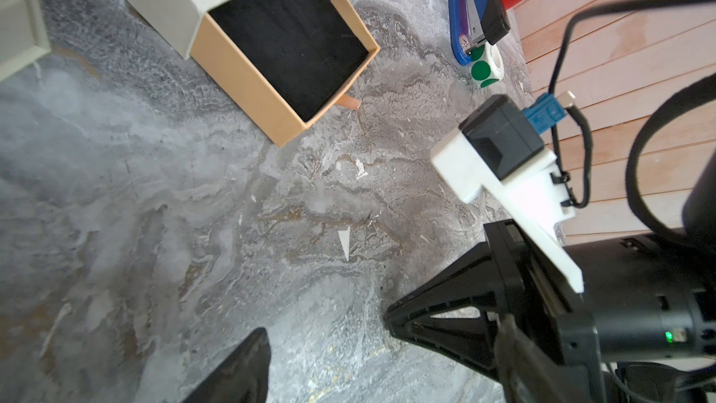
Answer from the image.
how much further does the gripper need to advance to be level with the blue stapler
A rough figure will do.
31cm

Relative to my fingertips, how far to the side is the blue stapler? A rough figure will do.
11cm to the right

